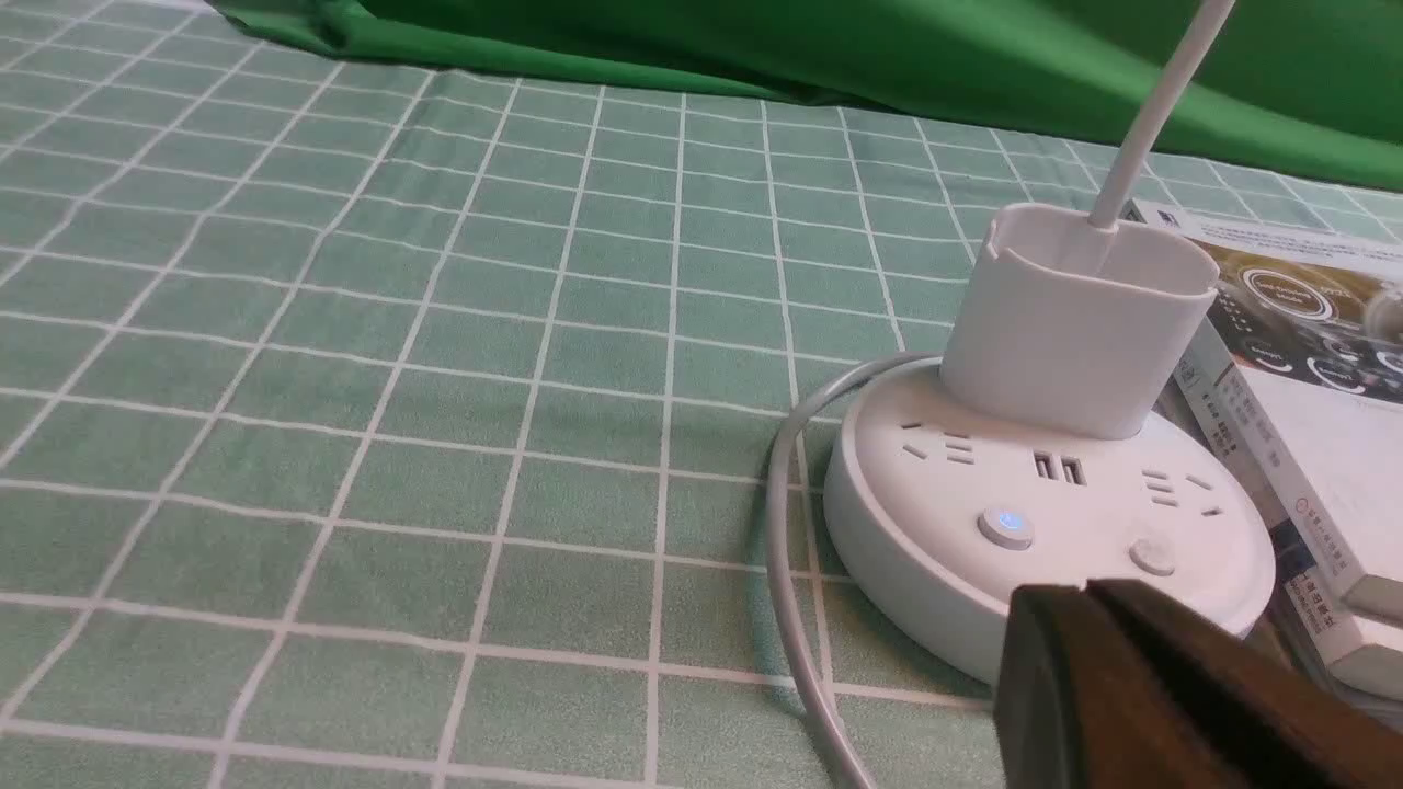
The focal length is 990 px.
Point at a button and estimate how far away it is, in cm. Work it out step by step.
Position in the image: (1005, 527)
Opposite edges: (979, 515), (1031, 541)
Size in pixels = sqrt((1031 - 979)^2 + (541 - 515)^2) = 58 px
Real size ≈ 1.6 cm
Distance = focal length * real size / size in pixels = 990 * 1.6 / 58 = 27.3 cm
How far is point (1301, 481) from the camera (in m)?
0.317
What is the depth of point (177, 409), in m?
0.333
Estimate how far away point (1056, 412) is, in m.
0.325
